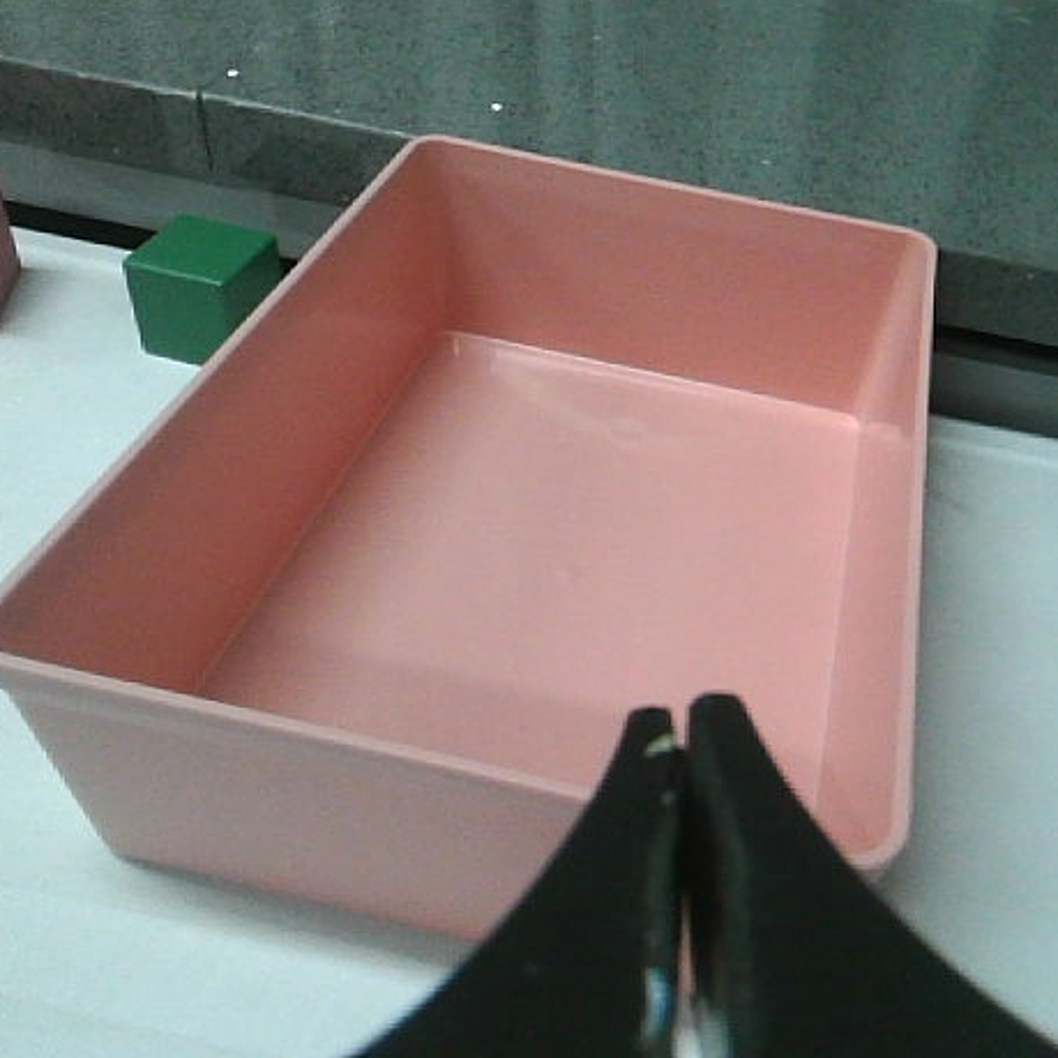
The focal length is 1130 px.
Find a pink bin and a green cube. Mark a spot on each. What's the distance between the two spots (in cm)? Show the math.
Pink bin: pixel (558, 452), depth ≈ 51.4 cm
Green cube: pixel (201, 275), depth ≈ 50.7 cm
Gap in the image plane ≈ 17.6 cm
Depth gap = 51.4 − 50.7 = 0.7 cm
Total distance = √(gap in the image plane² + depth gap²) = √(17.6² + 0.7²) = 17.6 cm
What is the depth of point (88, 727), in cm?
29.4
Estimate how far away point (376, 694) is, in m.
0.402
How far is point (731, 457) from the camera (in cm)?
52.7
